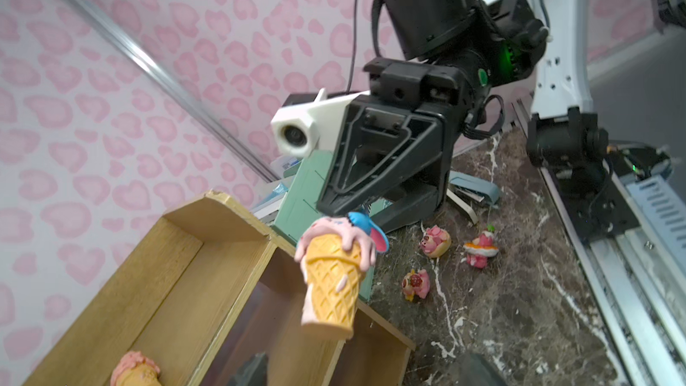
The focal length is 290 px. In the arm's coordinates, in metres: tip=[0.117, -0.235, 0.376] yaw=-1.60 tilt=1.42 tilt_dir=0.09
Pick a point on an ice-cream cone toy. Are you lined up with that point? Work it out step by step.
Ice-cream cone toy: at (134, 378)
Where the gripper would land, going straight down: below the image
Gap right in the image ≈ -0.287 m
Gap up in the image ≈ 0.077 m
Image right, in the arm's axes = (cos(yaw), sin(yaw)) = (cos(-1.60), sin(-1.60)) = (-0.029, -1.000)
Image up, in the arm's axes = (-sin(yaw), cos(yaw)) = (1.000, -0.029)
Move = gap right × image right + gap up × image up = -0.287 × (-0.029, -1.000) + 0.077 × (1.000, -0.029) = (0.085, 0.285) m
Goal = tip + move = (0.117, -0.235) + (0.085, 0.285) = (0.202, 0.050) m
Length of the move = √(0.085² + 0.285²) = 0.297 m
Lined up (within 0.02 m)? 0.297 ≥ 0.02, so no
